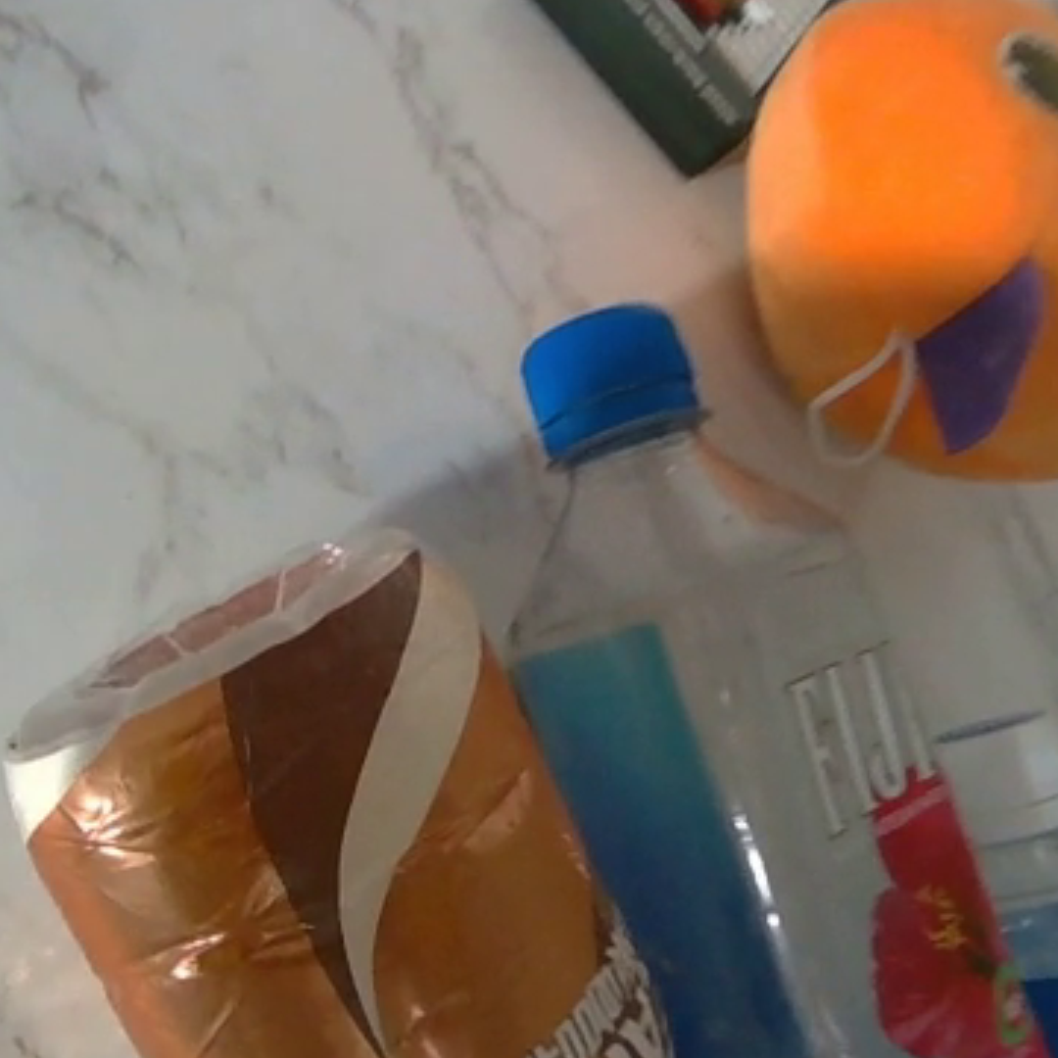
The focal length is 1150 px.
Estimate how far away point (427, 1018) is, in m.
0.121
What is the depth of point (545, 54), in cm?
28.1
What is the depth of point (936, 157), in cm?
22.7
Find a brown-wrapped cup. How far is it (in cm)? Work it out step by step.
Position in the image: (336, 886)
Endpoints: (127, 1034), (573, 829)
Apparent size = √((573 − 127)² + (1034 − 829)²) = 491 px
Actual size ≈ 5.5 cm
Depth = focal length × actual size ÷ apparent size = 1150 × 5.5 ÷ 491 = 12.9 cm
